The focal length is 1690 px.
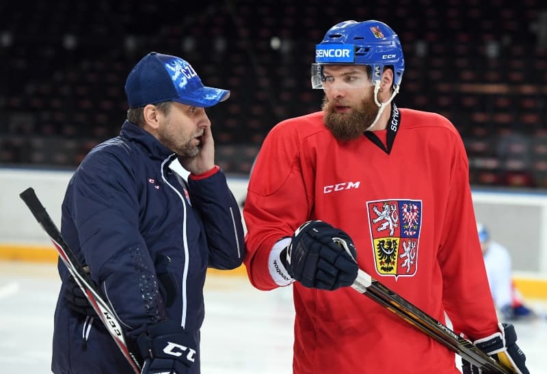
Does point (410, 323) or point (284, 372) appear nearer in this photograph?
point (410, 323)

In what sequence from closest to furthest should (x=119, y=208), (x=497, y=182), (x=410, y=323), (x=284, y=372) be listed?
(x=119, y=208), (x=410, y=323), (x=284, y=372), (x=497, y=182)

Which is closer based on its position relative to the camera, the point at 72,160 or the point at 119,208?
the point at 119,208

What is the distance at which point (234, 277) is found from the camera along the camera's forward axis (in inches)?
556

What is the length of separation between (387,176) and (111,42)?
45.4 feet

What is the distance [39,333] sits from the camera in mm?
10266

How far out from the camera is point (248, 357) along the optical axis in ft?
31.4

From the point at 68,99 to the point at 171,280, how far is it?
14.3m

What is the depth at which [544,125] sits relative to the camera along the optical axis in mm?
15297

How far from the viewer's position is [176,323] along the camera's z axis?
12.0 feet

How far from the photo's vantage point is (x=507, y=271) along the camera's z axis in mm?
11812

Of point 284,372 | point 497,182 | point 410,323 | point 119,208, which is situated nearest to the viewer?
point 119,208

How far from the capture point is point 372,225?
425 centimetres

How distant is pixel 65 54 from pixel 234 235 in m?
14.8

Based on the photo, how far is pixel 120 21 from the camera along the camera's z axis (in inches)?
787

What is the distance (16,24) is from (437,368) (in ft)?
52.0

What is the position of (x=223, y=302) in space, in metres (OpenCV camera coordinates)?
(-0.36, 0.84, 12.32)

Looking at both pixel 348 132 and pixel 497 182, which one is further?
pixel 497 182

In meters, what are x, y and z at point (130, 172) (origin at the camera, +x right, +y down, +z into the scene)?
(-0.32, -0.03, 3.73)

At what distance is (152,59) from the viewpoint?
401cm

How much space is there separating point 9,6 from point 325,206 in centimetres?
1636

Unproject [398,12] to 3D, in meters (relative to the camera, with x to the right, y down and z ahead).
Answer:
(1.32, -1.85, 17.95)

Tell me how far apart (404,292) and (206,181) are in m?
0.58
